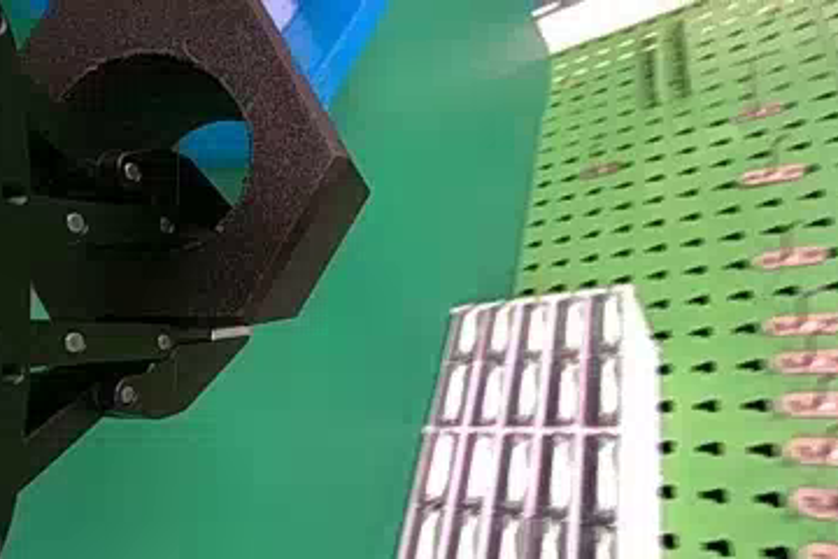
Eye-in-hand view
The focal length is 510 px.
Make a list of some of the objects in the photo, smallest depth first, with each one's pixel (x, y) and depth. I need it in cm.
- pink oval part: [773, 259]; 64.1 cm
- pink oval part: [787, 173]; 70.4 cm
- pink oval part: [767, 110]; 79.2 cm
- pink oval part: [604, 168]; 89.5 cm

